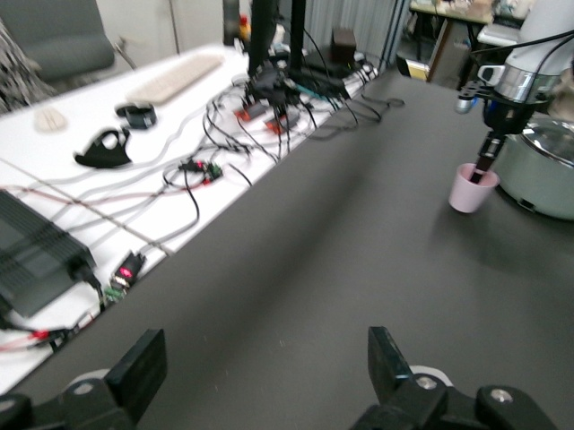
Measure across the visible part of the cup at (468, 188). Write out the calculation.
Actual size ≈ 7.0 cm
Endpoints: (454, 182), (487, 196)
Size in pixels = sqrt((487 - 454)^2 + (196 - 182)^2) = 36 px
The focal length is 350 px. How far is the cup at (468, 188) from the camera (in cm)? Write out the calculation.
Depth = focal length * actual size / size in pixels = 350 * 7.0 / 36 = 68.1 cm
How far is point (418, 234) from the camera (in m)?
0.696
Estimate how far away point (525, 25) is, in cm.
53.7
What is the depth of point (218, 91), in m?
1.118
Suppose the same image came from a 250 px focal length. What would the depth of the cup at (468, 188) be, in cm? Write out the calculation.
Depth = focal length * actual size / size in pixels = 250 * 7.0 / 36 = 48.6 cm
